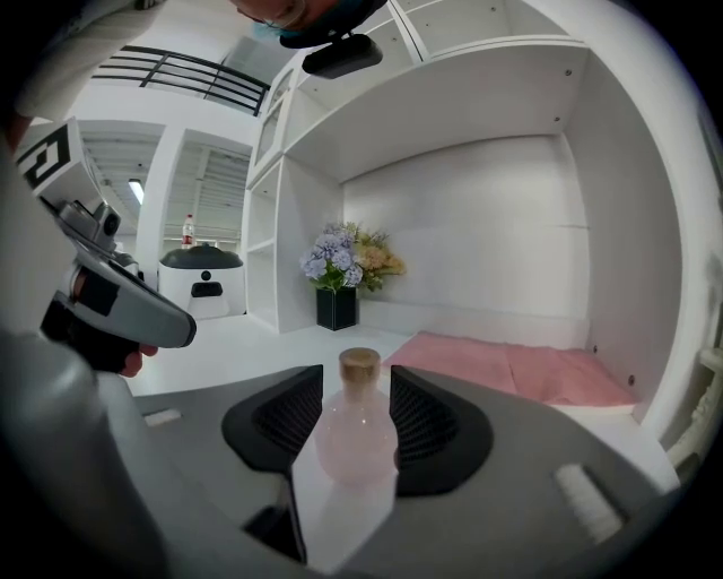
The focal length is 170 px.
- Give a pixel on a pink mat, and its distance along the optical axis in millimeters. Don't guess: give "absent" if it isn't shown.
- (508, 368), 200 millimeters
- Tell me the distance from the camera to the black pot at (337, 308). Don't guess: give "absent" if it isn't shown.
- That's 451 millimeters.
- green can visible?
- no
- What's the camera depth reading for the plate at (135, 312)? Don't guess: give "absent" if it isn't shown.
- absent
